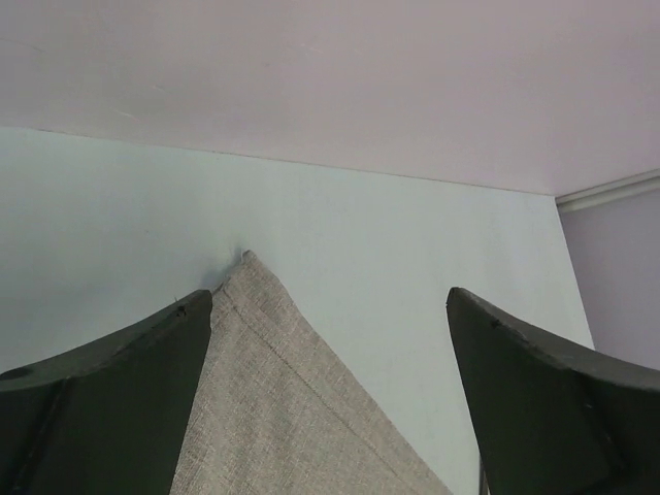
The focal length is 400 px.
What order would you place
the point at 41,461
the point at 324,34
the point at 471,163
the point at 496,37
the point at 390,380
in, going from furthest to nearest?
1. the point at 471,163
2. the point at 390,380
3. the point at 496,37
4. the point at 324,34
5. the point at 41,461

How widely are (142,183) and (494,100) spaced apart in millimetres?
177

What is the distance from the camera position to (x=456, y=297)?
14.3 cm

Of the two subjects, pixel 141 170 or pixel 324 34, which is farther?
pixel 141 170

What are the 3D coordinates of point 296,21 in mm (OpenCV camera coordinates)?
(-10, -67, 119)

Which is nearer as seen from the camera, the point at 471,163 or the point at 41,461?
the point at 41,461

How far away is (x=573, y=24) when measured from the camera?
160 millimetres

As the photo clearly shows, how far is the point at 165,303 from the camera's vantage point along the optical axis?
160 millimetres

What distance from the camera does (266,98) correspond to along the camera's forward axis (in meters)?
0.158

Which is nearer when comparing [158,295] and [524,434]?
[524,434]

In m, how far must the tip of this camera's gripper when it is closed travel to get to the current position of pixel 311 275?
0.072

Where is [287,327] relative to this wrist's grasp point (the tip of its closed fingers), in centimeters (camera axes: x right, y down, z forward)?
(-2.0, 2.2, 5.1)

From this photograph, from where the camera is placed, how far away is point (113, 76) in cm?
12.5

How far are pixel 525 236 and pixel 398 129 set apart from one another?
13.48 inches

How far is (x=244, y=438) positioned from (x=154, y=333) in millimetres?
93

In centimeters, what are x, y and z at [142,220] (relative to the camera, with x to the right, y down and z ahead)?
(-7.6, -1.1, 16.1)

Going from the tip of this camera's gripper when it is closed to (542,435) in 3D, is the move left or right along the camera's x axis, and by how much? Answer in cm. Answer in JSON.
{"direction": "right", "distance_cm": 4.6}

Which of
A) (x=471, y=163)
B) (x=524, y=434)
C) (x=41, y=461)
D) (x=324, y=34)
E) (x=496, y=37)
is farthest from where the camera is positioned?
(x=471, y=163)

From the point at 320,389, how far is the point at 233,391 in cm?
5.1

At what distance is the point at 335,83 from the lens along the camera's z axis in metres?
0.157

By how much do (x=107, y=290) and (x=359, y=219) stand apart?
15.7 cm

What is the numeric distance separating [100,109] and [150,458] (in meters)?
0.116

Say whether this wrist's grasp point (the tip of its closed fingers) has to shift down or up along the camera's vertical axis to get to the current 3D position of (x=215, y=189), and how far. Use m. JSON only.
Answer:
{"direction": "up", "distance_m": 0.045}

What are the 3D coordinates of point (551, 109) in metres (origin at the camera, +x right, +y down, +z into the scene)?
(0.135, -0.084, 0.245)

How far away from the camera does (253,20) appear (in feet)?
0.376

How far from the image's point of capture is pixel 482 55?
16.6 cm

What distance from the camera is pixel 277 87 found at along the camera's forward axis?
0.496 ft
